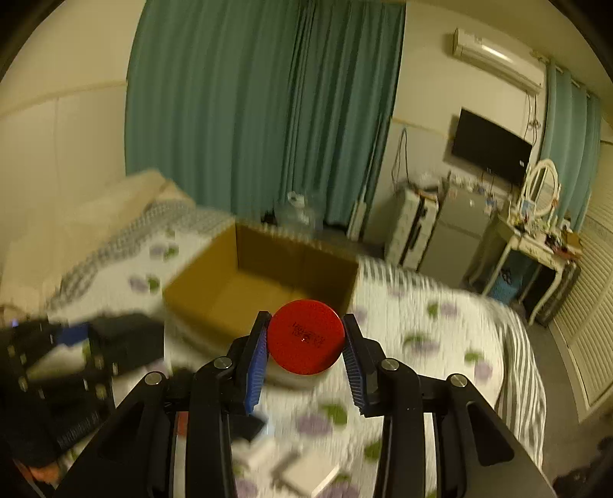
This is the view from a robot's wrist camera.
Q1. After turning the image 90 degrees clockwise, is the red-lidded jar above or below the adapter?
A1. below

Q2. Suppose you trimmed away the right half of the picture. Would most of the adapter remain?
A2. yes

